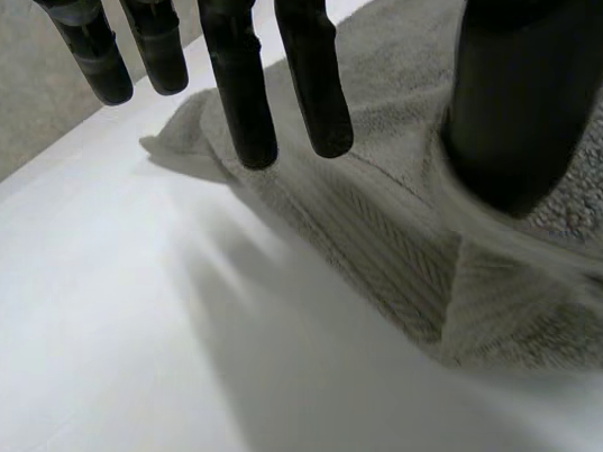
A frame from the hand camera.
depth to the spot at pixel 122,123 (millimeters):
546
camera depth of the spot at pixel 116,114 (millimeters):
587
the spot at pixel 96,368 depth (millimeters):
262
